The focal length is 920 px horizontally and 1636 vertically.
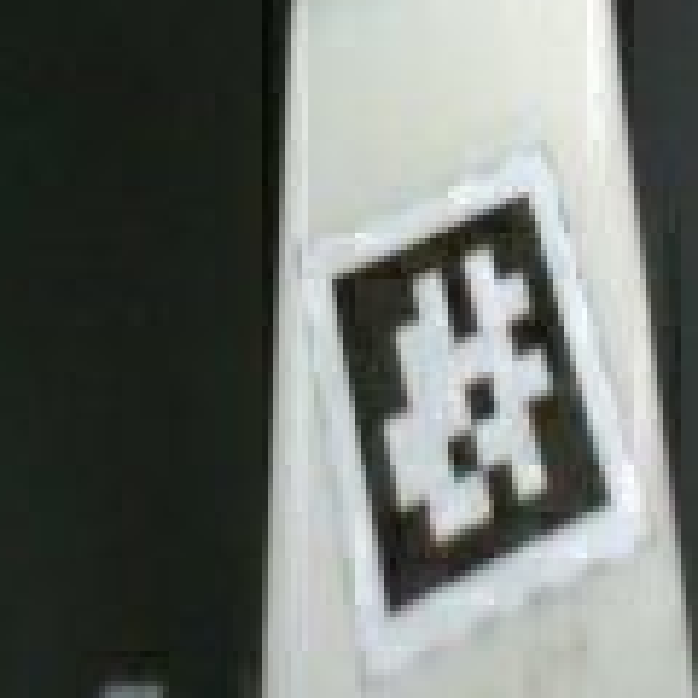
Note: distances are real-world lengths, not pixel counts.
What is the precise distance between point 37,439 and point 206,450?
0.044m

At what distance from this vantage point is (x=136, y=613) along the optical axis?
23.1 cm

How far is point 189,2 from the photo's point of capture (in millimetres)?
250

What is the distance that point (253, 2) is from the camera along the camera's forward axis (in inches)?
9.72

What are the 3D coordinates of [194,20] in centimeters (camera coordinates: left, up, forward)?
(4.1, 5.0, 24.9)

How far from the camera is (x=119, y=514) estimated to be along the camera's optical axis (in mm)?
235

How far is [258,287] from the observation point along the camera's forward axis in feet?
0.775

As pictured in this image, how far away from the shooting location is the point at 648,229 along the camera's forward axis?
22.2cm

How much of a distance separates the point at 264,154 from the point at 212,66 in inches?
0.81

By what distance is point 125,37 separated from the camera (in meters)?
0.252

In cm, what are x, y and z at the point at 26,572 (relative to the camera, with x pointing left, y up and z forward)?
(8.0, -3.1, 23.7)

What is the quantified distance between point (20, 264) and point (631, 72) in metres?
0.161

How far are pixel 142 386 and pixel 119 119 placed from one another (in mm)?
42

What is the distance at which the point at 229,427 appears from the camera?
9.17 inches

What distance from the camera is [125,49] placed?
0.251 meters

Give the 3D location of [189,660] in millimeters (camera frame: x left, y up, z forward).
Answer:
(38, -42, 227)

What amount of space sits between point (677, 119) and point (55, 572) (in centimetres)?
16.8

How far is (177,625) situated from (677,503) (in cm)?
12.1
